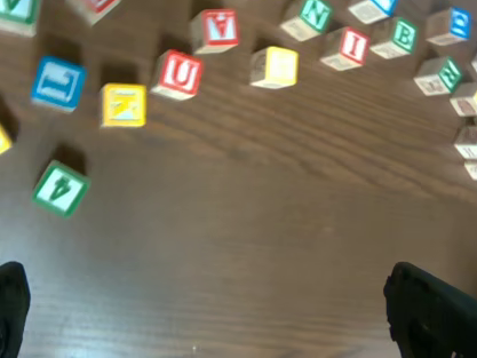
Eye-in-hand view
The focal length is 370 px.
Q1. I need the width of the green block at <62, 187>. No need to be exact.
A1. 3 cm

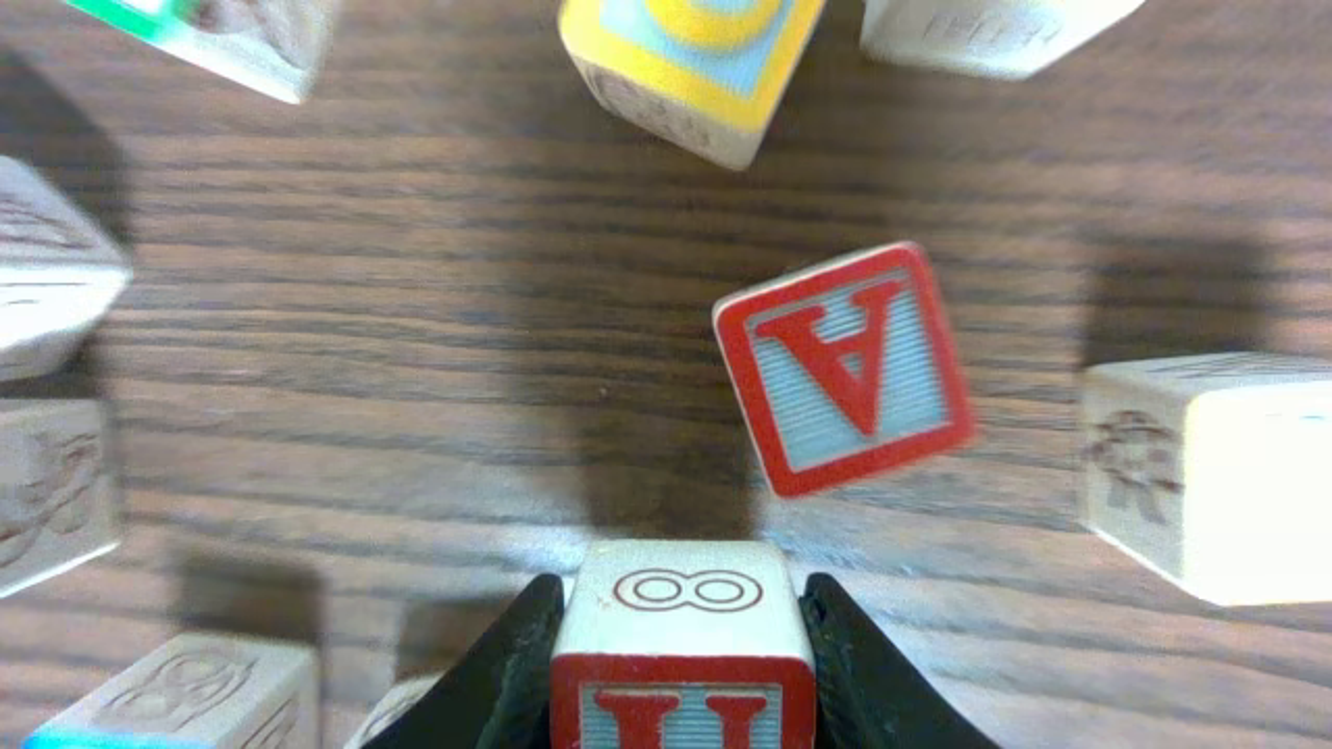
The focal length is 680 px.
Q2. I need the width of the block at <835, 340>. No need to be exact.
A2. 3 cm

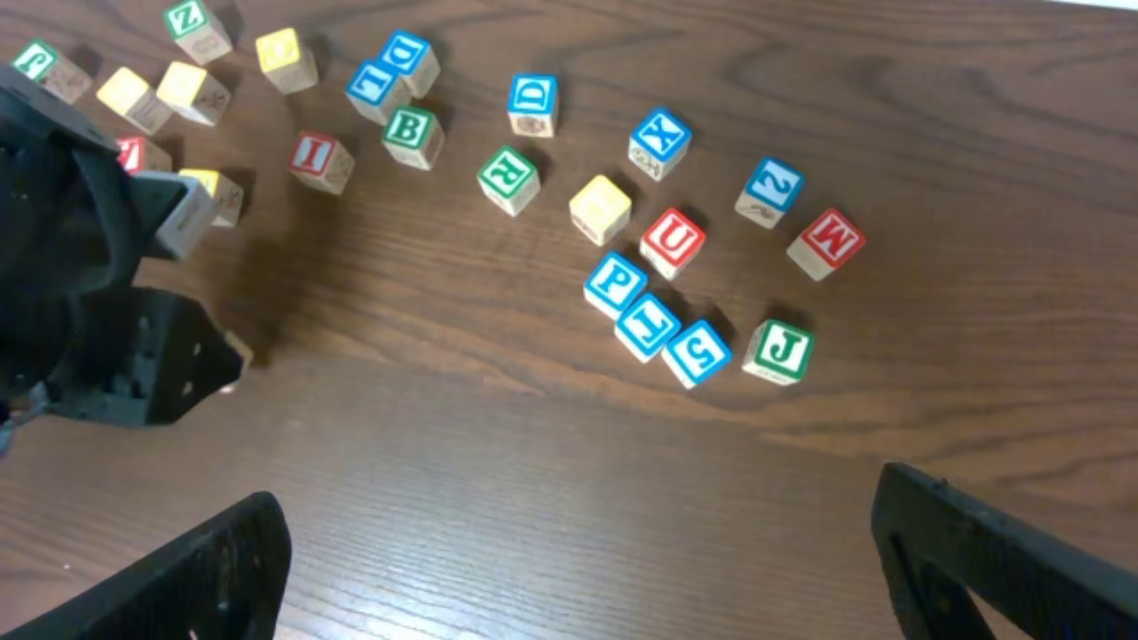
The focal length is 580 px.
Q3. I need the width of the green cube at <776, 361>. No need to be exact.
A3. 3 cm

